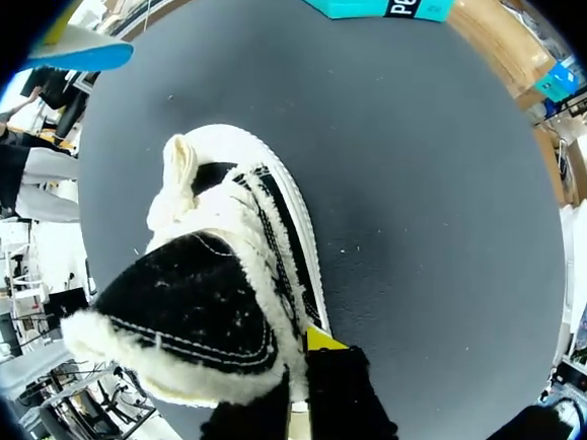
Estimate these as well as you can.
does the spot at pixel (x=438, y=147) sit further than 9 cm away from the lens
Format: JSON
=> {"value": true}
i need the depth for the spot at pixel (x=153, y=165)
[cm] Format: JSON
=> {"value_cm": 18.9}
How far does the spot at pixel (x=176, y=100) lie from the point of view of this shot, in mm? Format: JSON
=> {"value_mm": 195}
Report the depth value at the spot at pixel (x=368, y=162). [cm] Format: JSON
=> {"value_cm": 16.4}
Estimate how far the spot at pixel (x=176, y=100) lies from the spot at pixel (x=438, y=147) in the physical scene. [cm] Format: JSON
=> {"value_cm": 28.1}
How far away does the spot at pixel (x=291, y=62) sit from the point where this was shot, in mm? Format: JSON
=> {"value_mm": 182}
